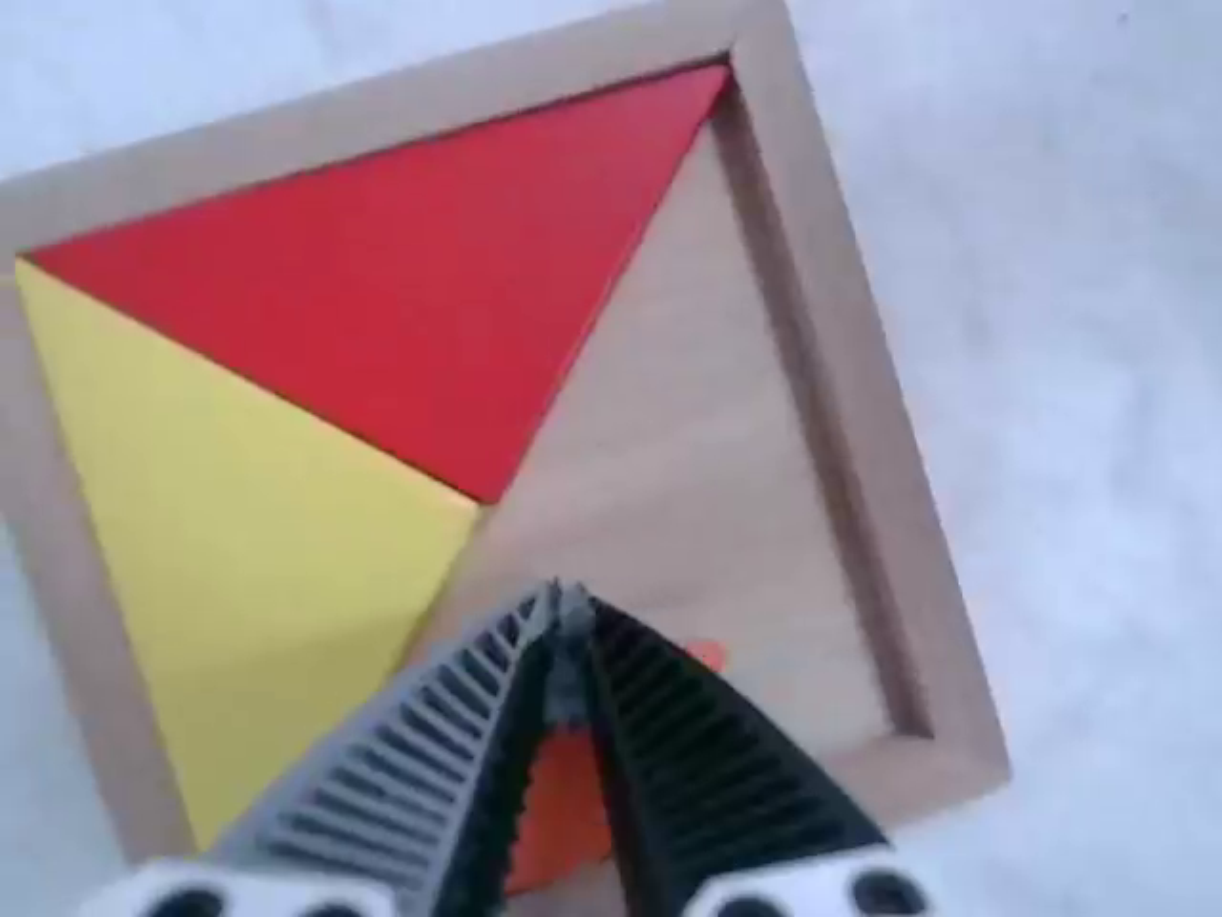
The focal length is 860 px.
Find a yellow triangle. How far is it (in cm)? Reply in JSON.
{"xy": [277, 553], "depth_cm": 11.4}
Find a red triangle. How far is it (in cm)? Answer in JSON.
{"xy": [413, 291], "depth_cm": 11.5}
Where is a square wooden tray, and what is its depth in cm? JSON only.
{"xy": [722, 472], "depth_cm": 12.6}
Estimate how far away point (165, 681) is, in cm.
11.4
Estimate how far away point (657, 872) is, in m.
0.078
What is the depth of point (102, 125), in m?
0.120
